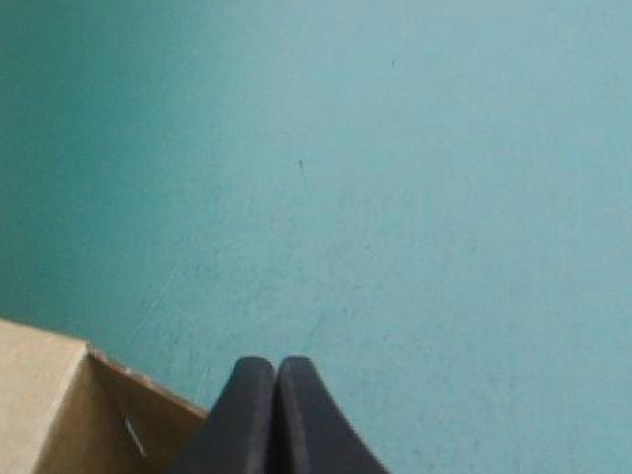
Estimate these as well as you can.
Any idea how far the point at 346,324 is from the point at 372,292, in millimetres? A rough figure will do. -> 23 millimeters
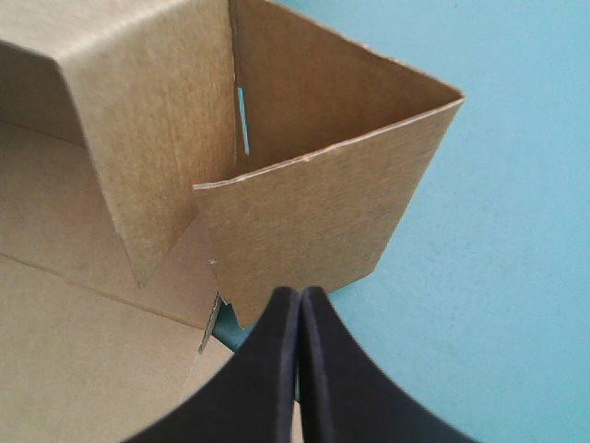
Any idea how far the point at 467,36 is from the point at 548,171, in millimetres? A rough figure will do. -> 138 millimeters
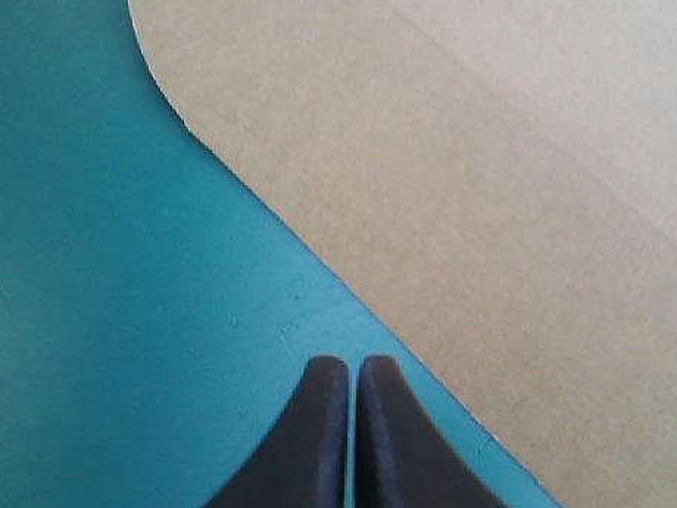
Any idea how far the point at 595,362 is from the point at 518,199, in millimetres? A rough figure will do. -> 66 millimeters
